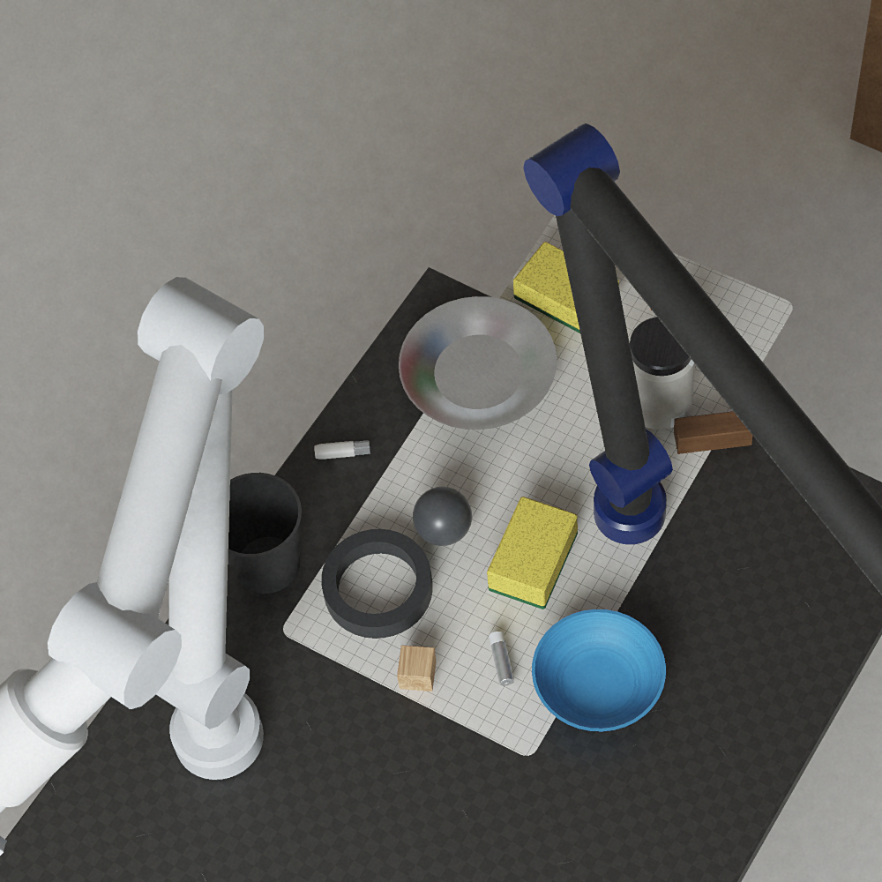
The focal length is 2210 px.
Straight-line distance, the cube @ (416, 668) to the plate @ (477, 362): 0.35 metres.
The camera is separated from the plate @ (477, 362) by 2.22 metres.
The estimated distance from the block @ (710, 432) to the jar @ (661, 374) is 0.09 metres.
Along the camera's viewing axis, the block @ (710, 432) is 2.13 metres out.
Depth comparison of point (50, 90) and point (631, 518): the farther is point (50, 90).
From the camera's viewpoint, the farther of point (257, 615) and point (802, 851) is point (802, 851).
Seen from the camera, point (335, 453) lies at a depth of 2.16 metres.
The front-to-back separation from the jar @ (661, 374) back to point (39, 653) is 1.04 metres.
